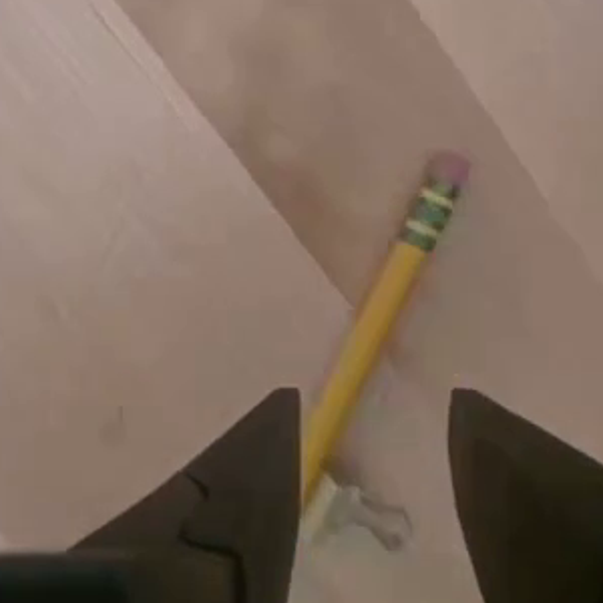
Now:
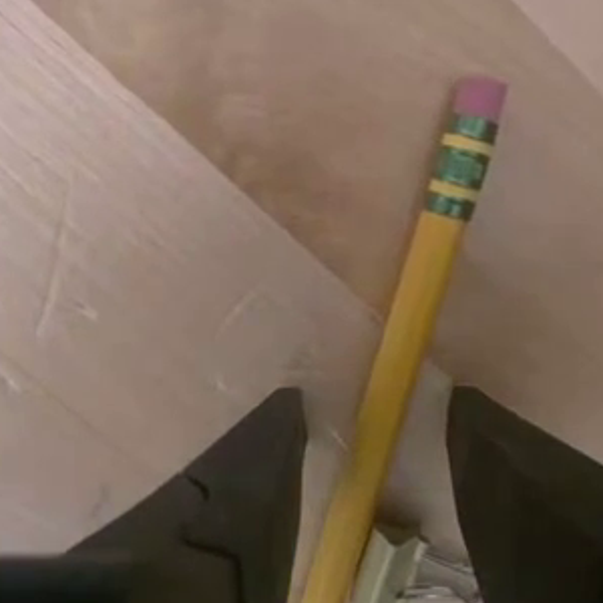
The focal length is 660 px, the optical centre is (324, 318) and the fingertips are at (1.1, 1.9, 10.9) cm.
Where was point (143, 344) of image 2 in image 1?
[176, 303]
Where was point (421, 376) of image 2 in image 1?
[378, 361]
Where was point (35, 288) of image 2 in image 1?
[101, 249]
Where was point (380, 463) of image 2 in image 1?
[333, 425]
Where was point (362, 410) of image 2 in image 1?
[328, 382]
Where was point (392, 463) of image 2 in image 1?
[344, 427]
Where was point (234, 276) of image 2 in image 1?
[254, 264]
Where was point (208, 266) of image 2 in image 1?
[236, 253]
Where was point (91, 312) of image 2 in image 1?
[139, 272]
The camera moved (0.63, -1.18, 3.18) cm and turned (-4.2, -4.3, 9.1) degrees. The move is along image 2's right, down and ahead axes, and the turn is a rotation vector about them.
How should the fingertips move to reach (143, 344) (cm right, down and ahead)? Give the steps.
In image 1: (176, 303)
Lens distortion: small
With the camera's turn undone = (176, 303) rotated by (4.2, 4.3, -9.1) degrees = (222, 275)
Parallax in x = 222 − 143 = 79 px
Pixels from centre = 222 − 324 = -102 px
Depth = (focal length × move right − pixels from centre × move ahead) / parallax = (660 × 0.63 − (-102) × 3.18) / 79 = (415.8 − (-324.36)) / 79 = 740.16 / 79 = 9.4 cm
Right of the camera = (x − centre x) × depth / focal length = (143 − 324) × 9.4 / 660 = -2.6 cm
Down from the camera = (y − centre y) × depth / focal length = (344 − 318) × 9.4 / 660 = 0.4 cm
Offset = (right, down, depth) − fingertips = (-2.6, 0.4, 9.4) − (1.1, 1.9, 10.9) = (-3.7, -1.5, -1.5) cm
Between the fingers? no
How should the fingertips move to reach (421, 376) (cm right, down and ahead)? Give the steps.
In image 1: (378, 361)
Lens distortion: small
With the camera's turn undone = (378, 361) rotated by (4.2, 4.3, -9.1) degrees = (430, 300)
Parallax in y = 300 − 376 = -76 px
Pixels from centre = 300 − 318 = -18 px
Depth = (focal length × move down − pixels from centre × move ahead) / parallax = (660 × (-1.18) − (-18) × 3.18) / (-76) = (-778.8 − (-57.24)) / (-76) = -721.56 / (-76) = 9.5 cm
Right of the camera = (x − centre x) × depth / focal length = (421 − 324) × 9.5 / 660 = 1.4 cm
Down from the camera = (y − centre y) × depth / focal length = (376 − 318) × 9.5 / 660 = 0.8 cm
Offset = (right, down, depth) − fingertips = (1.4, 0.8, 9.5) − (1.1, 1.9, 10.9) = (0.3, -1.1, -1.4) cm
Between the fingers? maybe
